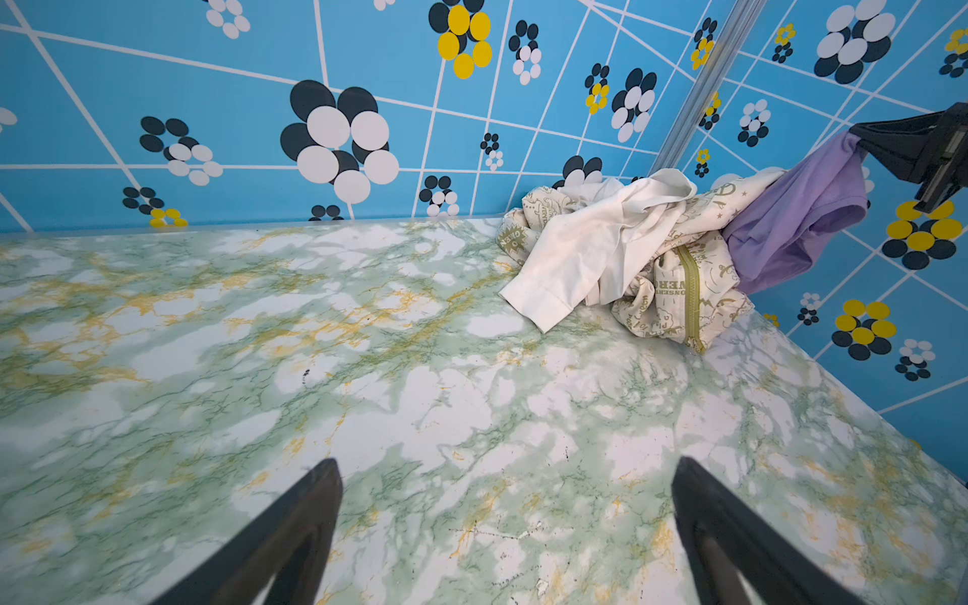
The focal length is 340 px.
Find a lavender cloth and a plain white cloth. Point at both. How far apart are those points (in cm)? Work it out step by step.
Lavender cloth: pixel (778, 236), depth ≈ 39.6 cm
Plain white cloth: pixel (596, 244), depth ≈ 52.7 cm
Offset in the image plane ≈ 17.6 cm
Depth offset = 52.7 - 39.6 = 13.1 cm
Total distance = sqrt(offset in the image plane^2 + depth offset^2) = sqrt(17.6^2 + 13.1^2) = 21.9 cm
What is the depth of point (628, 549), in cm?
31.3
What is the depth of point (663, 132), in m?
0.816
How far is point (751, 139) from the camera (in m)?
0.707
